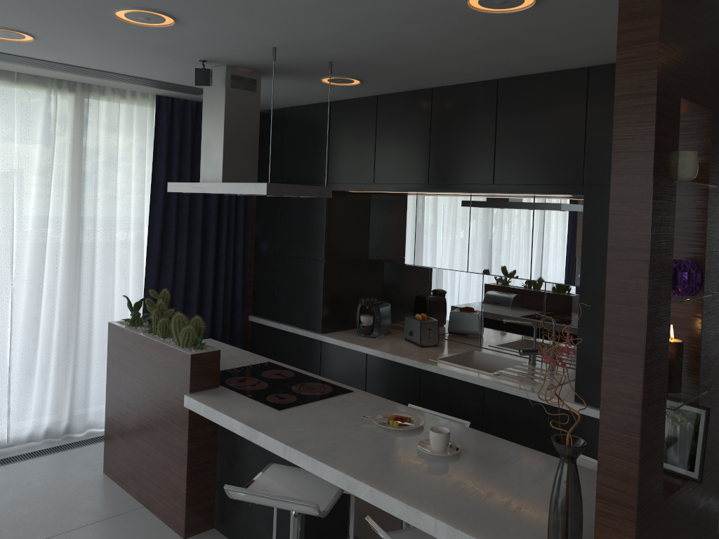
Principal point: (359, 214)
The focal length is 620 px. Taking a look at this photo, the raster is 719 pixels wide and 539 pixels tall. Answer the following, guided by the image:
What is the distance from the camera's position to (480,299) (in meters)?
4.54

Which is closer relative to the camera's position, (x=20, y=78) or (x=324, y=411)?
(x=324, y=411)

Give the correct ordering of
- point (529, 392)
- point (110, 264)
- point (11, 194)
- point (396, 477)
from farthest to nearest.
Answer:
1. point (110, 264)
2. point (11, 194)
3. point (529, 392)
4. point (396, 477)

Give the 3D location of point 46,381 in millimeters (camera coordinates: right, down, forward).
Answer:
(-2198, 1176, 4358)

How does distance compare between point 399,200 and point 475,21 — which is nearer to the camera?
point 475,21

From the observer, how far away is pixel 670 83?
164 centimetres

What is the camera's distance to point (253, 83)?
3775 mm

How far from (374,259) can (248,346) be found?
56.5 inches

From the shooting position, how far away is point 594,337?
3.24 meters

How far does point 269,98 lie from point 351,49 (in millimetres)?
1733

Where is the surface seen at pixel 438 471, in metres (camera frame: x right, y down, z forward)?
(0.30, 0.99, 2.37)

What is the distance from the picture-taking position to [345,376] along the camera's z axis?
15.0 feet

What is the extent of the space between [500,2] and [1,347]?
3.85 m

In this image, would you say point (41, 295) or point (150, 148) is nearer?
point (41, 295)

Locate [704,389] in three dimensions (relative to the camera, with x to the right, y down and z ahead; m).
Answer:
(1.04, 0.53, 1.88)

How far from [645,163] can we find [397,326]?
3713 millimetres

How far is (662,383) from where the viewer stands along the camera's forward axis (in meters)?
1.68

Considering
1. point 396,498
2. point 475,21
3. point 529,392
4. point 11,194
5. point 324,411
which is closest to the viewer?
point 396,498

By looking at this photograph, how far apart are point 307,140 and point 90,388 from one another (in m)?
2.49

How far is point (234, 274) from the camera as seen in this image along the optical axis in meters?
5.41

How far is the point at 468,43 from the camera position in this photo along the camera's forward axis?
2.94 m

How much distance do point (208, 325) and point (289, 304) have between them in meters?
0.72

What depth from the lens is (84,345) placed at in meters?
4.54
